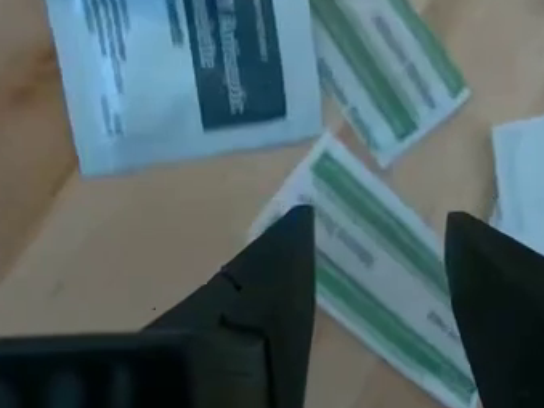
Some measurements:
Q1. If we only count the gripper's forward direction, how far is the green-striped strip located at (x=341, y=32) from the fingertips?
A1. 0.036 metres.

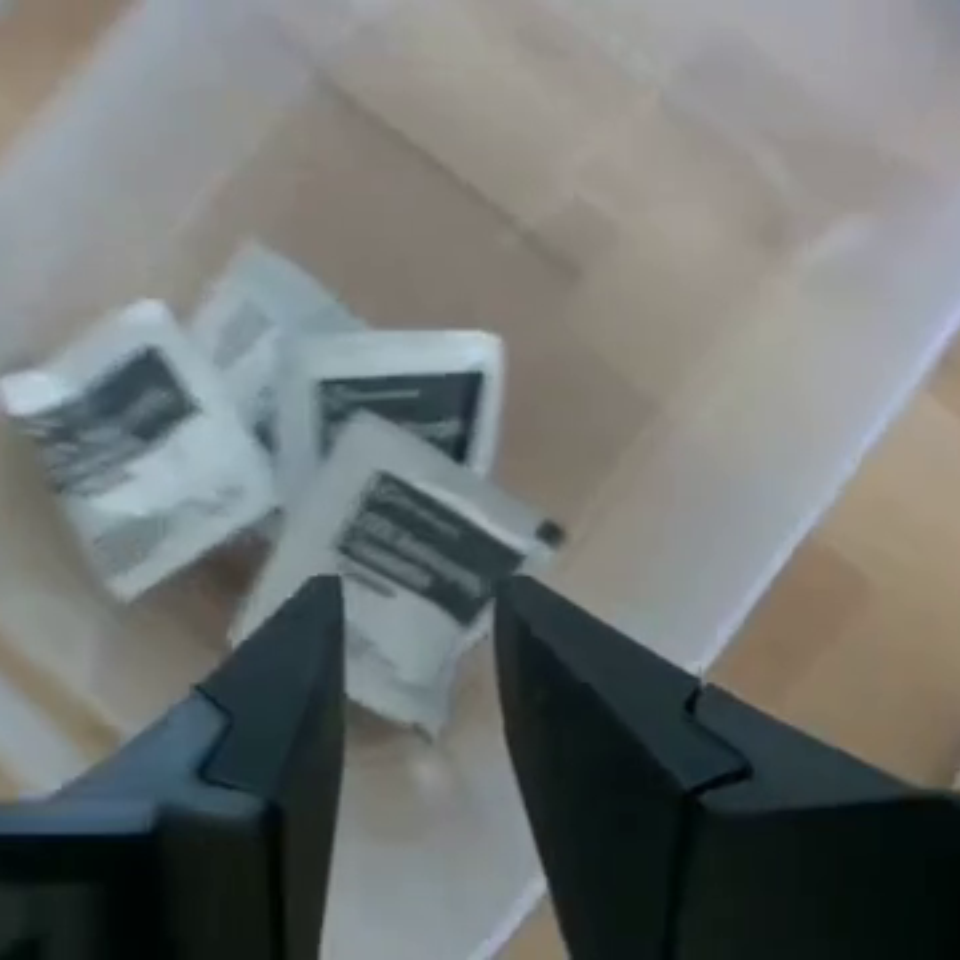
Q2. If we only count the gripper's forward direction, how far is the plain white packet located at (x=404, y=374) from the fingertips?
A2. 0.082 metres.

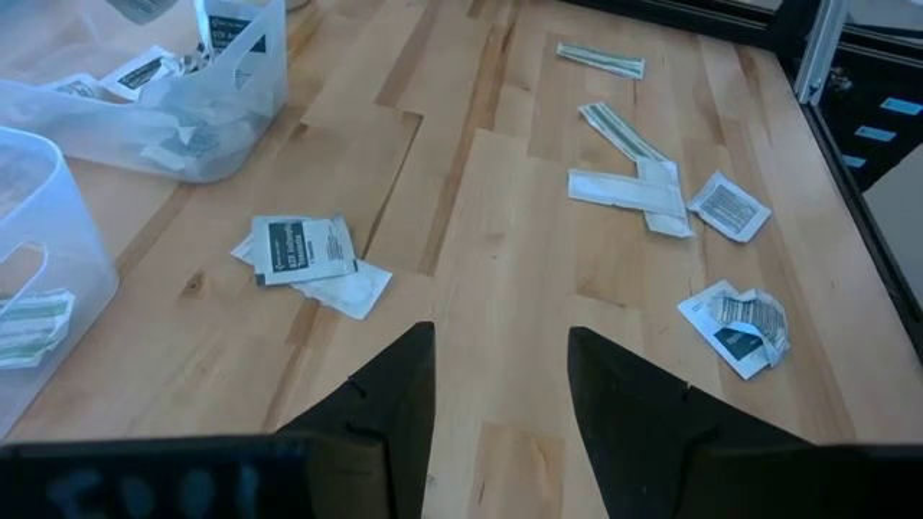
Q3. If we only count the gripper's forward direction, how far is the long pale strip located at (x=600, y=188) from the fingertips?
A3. 0.257 metres.

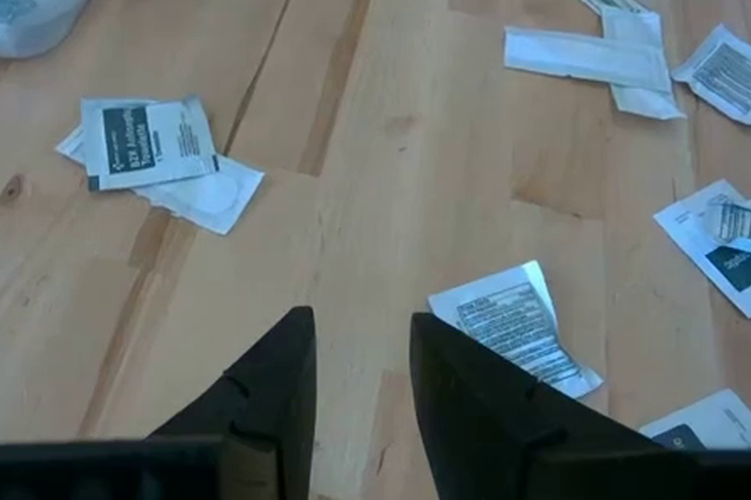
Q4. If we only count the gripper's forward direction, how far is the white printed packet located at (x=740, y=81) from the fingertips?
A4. 0.212 metres.

